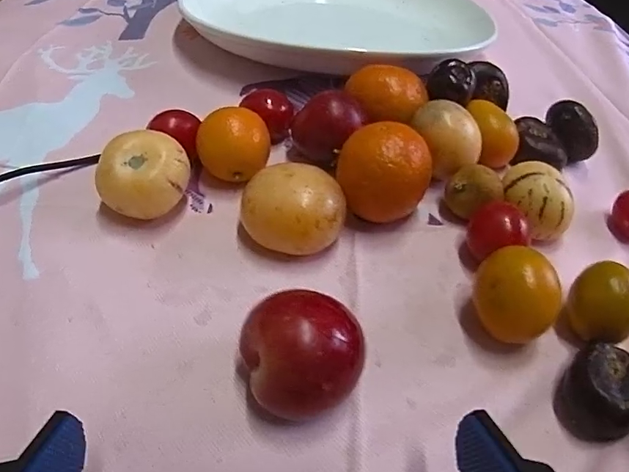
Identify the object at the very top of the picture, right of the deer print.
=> A white oval plate
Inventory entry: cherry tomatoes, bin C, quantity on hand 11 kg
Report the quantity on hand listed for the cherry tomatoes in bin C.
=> The listed quantity on hand is 11 kg.
the red plum at 301,354 or the empty white oval plate at 334,13 nearer to camera
Use a full sentence.
=> Looking at the red plum at 301,354 and the empty white oval plate at 334,13, what sits nearer the lens is the red plum.
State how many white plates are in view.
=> One
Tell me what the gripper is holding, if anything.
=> Nothing
